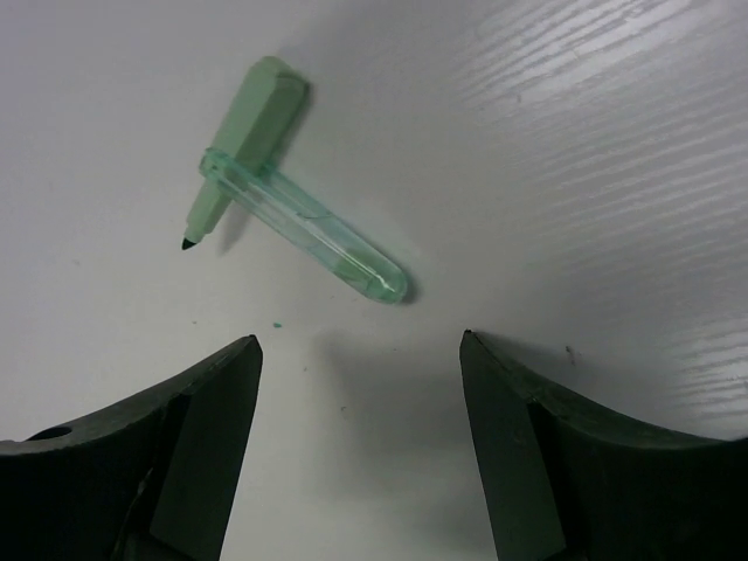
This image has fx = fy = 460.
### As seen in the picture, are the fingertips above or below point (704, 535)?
In the picture, the fingertips are above point (704, 535).

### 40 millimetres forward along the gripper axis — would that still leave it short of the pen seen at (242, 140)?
yes

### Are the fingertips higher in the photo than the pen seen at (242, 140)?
No.

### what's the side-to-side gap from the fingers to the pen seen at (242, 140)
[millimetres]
41 millimetres left to line up with the pen seen at (242, 140).

